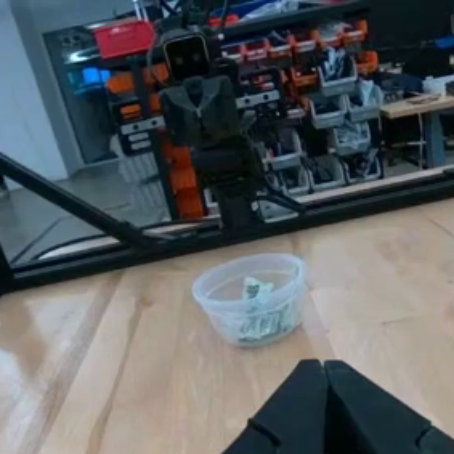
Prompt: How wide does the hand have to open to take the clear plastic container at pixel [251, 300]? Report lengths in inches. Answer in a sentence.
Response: My estimate is 3.6 in.

